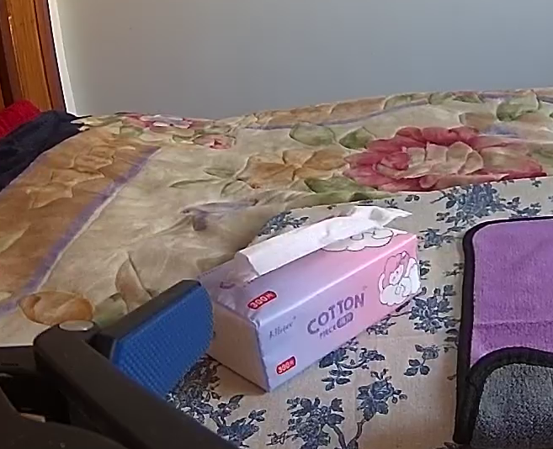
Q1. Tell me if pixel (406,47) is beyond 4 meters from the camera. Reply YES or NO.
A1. NO.

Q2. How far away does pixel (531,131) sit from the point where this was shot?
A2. The camera is 0.86 meters from pixel (531,131).

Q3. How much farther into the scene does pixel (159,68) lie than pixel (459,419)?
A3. I'd say 1.63 meters.

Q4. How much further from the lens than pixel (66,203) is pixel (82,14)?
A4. Approximately 1.17 meters.

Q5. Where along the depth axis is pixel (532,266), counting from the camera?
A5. Roughly 0.48 meters.

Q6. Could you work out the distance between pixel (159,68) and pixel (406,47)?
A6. They're about 0.78 meters apart.

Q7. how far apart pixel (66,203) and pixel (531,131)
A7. Looks like 0.66 meters.

